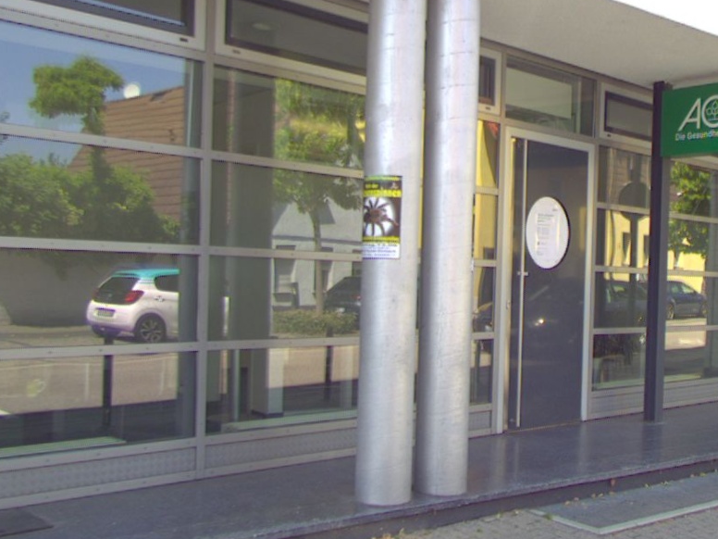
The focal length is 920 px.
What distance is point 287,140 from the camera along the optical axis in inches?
297

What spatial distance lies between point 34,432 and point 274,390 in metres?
2.88

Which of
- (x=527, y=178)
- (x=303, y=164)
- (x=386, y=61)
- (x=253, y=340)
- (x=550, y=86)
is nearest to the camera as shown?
(x=386, y=61)

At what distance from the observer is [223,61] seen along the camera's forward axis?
17.4ft

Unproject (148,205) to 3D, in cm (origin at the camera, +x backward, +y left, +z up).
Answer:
(-510, 112, 33)

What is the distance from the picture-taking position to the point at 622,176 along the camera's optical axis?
33.5 feet

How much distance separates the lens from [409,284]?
482cm

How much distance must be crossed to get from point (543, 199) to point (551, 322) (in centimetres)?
95

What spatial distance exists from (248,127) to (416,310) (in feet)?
11.2

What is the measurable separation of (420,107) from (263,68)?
3.71 feet

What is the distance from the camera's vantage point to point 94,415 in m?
7.54

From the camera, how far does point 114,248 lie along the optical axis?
4.94m

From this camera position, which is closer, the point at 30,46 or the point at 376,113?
the point at 376,113

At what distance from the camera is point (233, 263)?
19.2 ft

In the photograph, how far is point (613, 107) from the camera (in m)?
9.16

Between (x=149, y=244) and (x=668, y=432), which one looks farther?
(x=668, y=432)

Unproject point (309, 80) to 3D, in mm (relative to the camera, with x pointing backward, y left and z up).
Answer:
(-5691, 289, 1111)

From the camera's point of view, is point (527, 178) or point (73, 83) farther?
point (73, 83)

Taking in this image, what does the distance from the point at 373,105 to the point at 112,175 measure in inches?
56.0

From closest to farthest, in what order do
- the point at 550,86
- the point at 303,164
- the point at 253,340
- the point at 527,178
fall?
the point at 303,164 < the point at 253,340 < the point at 527,178 < the point at 550,86

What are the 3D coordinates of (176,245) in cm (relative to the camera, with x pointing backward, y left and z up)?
(-518, 99, 13)

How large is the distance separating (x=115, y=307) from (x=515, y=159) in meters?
3.33

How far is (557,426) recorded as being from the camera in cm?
715
